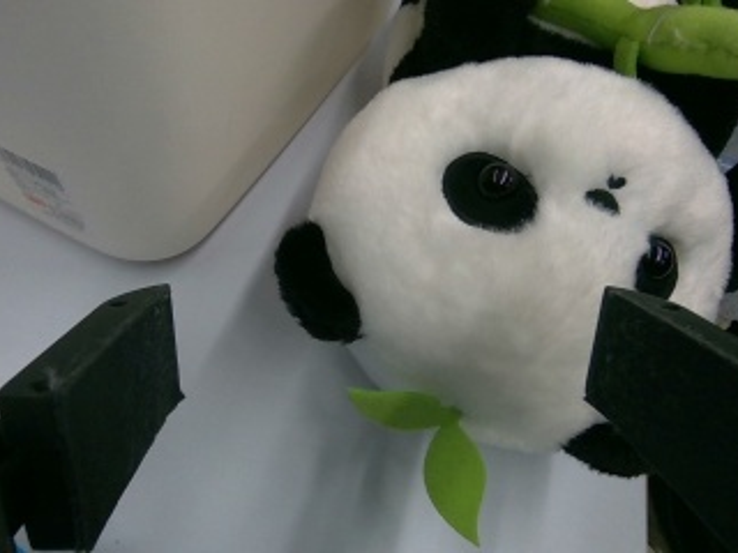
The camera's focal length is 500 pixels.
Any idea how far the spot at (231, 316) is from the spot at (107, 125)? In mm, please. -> 98
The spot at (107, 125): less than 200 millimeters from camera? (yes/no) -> yes
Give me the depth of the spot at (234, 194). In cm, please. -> 21.2
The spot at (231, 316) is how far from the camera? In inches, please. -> 8.1
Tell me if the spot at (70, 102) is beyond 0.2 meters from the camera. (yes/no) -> no
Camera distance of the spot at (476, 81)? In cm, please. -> 14.8
